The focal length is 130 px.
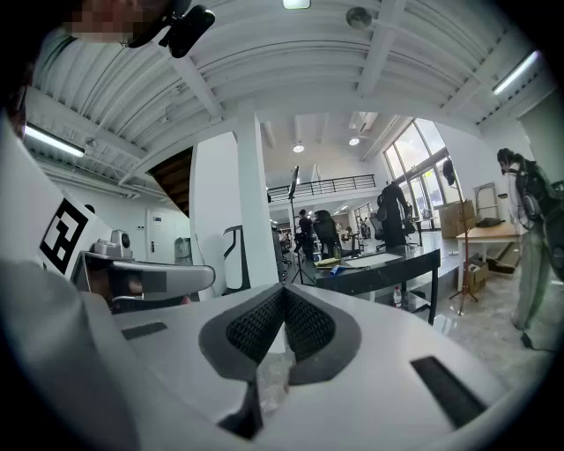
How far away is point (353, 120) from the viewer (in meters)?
4.495

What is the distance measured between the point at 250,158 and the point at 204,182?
1017 mm

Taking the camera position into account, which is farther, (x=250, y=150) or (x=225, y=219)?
(x=225, y=219)

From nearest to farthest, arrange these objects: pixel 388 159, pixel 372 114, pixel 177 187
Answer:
1. pixel 177 187
2. pixel 372 114
3. pixel 388 159

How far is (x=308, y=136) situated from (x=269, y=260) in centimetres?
718.9

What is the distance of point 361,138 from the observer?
574.3cm

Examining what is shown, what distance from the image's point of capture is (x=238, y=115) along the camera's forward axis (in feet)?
4.367

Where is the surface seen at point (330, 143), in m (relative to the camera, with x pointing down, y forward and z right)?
(-4.417, 6.627, 2.594)

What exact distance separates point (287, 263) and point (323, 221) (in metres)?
2.408

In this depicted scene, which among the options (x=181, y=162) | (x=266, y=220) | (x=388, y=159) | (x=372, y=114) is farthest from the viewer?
(x=388, y=159)

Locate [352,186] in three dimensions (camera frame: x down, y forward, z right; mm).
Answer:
(-1975, 6810, 3796)

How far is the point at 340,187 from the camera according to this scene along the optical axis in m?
6.951

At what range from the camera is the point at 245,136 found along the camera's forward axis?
1280 millimetres

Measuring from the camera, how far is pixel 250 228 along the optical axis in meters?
1.170

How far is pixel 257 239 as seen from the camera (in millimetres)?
1153

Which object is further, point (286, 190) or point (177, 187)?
point (286, 190)

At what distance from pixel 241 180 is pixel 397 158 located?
7.096 m

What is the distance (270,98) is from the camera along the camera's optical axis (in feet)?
4.335

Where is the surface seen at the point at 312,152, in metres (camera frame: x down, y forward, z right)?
(-3.955, 7.050, 1.640)

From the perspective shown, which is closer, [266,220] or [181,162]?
[266,220]

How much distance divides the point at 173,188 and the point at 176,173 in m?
0.461

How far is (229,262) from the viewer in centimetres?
168.7

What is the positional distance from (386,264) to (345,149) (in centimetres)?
807.7
